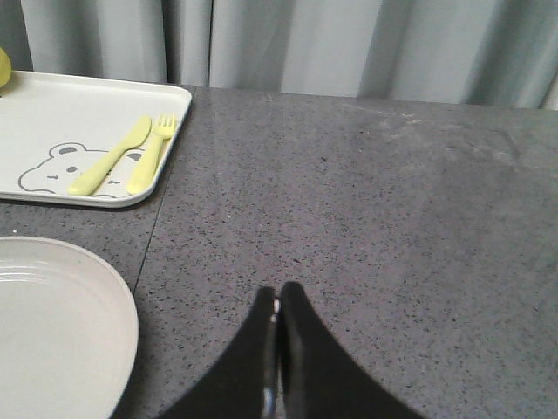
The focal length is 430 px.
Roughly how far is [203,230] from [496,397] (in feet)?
0.823

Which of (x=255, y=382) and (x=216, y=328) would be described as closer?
(x=255, y=382)

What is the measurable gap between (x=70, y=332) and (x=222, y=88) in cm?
43.9

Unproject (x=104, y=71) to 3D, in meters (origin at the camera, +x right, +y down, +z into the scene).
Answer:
(-0.258, -0.192, 0.649)

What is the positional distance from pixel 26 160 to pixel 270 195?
24.7 centimetres

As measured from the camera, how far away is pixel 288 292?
4.24 inches

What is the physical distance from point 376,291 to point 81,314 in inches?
8.54

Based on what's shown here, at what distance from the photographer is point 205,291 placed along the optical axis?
32.5 cm

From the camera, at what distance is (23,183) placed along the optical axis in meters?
0.404

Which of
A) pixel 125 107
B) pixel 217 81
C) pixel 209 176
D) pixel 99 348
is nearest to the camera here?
pixel 99 348

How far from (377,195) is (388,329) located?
173 mm

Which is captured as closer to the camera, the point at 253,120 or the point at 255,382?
the point at 255,382

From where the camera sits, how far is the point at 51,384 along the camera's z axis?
0.842ft

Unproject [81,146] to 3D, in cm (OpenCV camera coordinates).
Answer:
(-20.9, -5.7, 46.5)

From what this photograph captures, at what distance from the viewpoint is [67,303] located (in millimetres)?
300

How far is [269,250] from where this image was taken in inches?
14.46

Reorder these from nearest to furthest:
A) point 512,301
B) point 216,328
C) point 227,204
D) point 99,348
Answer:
point 99,348, point 216,328, point 512,301, point 227,204

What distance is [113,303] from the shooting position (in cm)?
29.0

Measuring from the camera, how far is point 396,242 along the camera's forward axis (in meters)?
0.393

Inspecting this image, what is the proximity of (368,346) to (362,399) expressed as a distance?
0.250 metres

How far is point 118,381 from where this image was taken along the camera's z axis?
0.243m

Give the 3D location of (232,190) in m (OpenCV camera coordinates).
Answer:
(-0.044, -0.009, 0.432)
